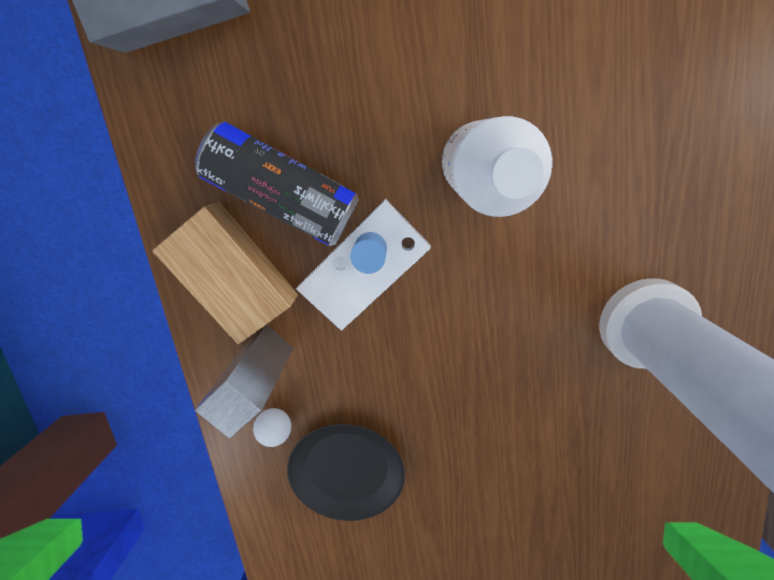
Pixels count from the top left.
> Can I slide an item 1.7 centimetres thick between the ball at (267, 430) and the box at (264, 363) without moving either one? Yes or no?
Yes
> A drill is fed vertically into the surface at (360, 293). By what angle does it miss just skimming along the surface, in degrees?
90
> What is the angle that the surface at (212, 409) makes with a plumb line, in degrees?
90
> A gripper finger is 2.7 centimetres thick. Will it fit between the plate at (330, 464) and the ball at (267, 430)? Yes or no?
No
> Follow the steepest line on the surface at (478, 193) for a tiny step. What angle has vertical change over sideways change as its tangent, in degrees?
55
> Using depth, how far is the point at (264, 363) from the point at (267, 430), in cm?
9.3
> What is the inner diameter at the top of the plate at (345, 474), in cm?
13.1
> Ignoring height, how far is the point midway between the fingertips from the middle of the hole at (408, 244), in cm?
3.0
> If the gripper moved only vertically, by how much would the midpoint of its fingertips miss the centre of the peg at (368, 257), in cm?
4.2
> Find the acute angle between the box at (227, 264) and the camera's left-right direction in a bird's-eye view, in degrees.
53
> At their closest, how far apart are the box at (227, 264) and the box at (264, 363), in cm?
0.5
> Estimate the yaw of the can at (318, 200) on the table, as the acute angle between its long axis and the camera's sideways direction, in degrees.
28
